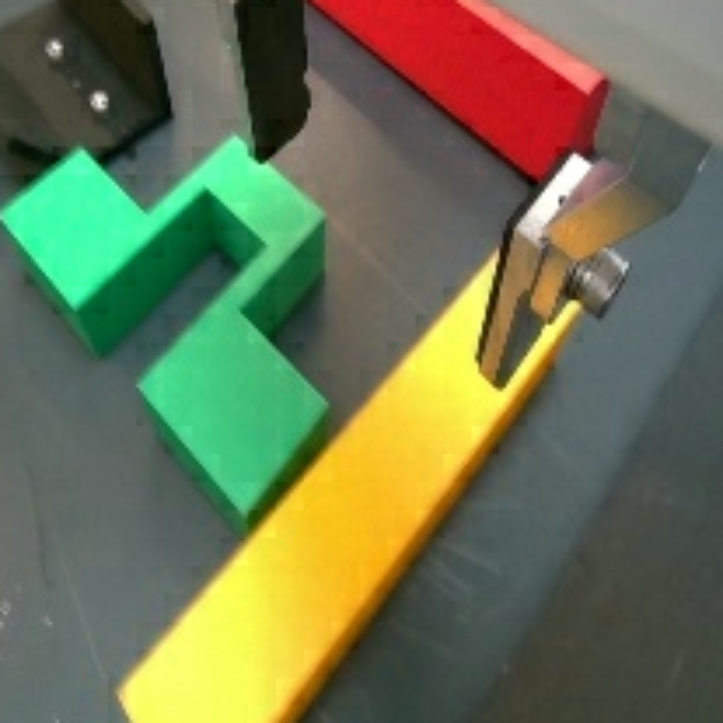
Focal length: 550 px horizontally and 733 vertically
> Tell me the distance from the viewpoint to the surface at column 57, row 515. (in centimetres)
22 cm
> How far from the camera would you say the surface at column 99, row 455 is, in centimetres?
23 cm
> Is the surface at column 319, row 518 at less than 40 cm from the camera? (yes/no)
yes
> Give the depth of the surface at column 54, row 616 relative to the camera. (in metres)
0.20 m
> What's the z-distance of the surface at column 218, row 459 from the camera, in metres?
0.20 m
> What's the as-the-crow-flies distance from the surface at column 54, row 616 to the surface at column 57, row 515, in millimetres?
30 mm
